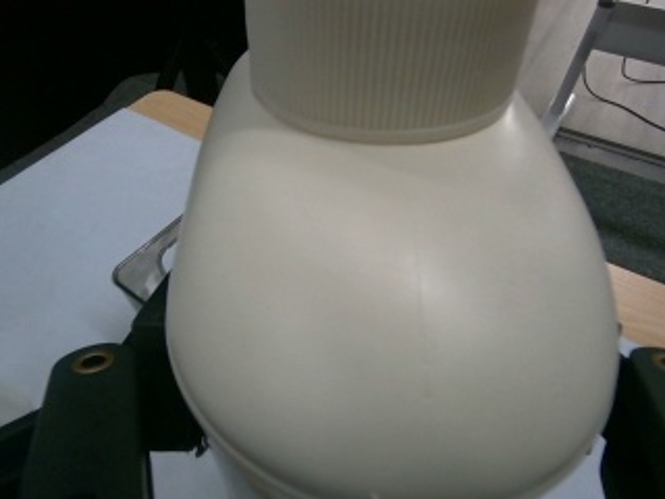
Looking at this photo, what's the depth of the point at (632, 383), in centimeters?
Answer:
It's 7.3 cm away.
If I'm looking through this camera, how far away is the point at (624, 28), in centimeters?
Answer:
134.3 cm, roughly.
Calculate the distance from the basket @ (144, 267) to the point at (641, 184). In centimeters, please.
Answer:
Looks like 153.0 cm.
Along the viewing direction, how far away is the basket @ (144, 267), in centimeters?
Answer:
About 30.2 cm from the camera.
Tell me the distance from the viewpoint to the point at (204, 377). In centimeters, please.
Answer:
Roughly 6.2 cm from the viewpoint.
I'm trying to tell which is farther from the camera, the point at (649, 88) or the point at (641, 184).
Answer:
The point at (649, 88) is farther.
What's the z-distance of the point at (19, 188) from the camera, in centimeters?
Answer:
Around 44.6 cm.
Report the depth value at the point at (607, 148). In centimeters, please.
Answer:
About 149.2 cm from the camera.
